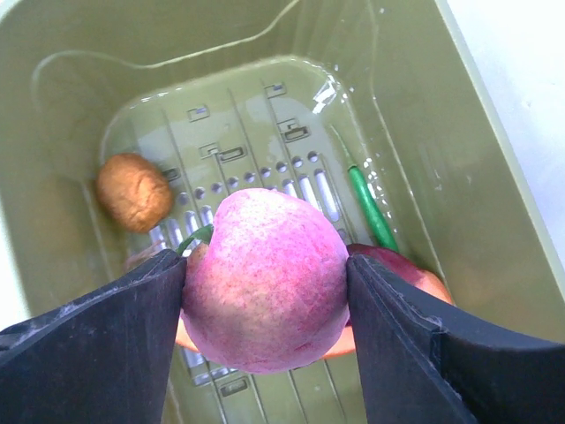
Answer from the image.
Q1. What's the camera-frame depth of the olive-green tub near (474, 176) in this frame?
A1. 24.8 centimeters

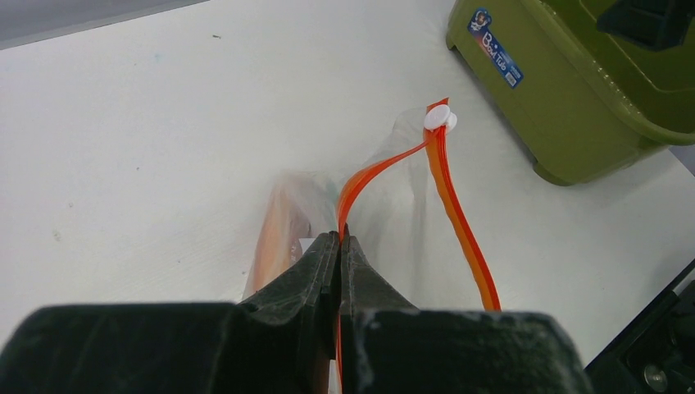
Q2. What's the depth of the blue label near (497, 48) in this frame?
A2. 47.6 centimeters

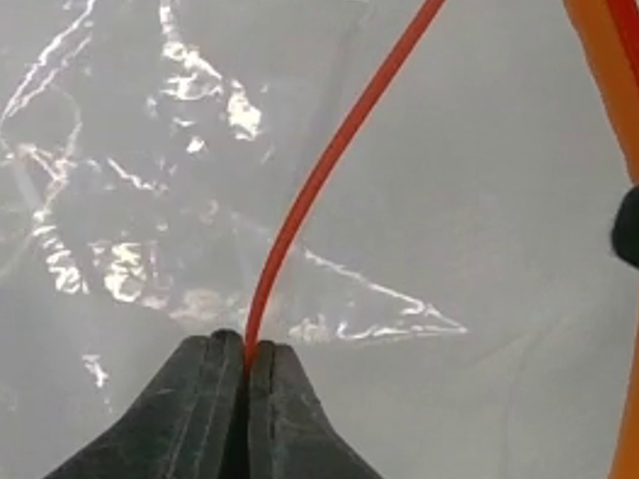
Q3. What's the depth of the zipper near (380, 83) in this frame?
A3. 42.1 centimeters

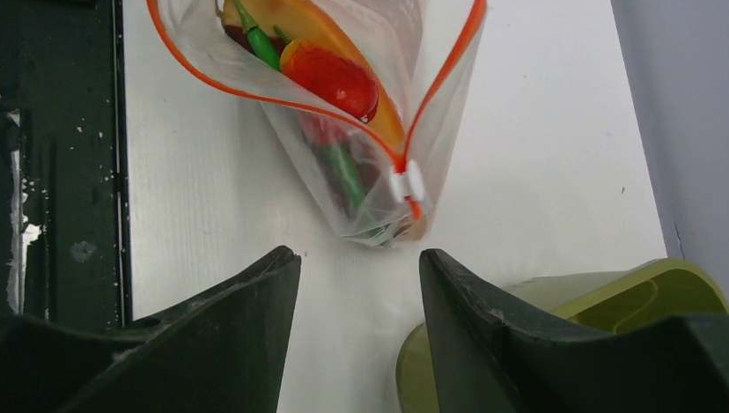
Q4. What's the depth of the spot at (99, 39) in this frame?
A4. 32.0 centimeters

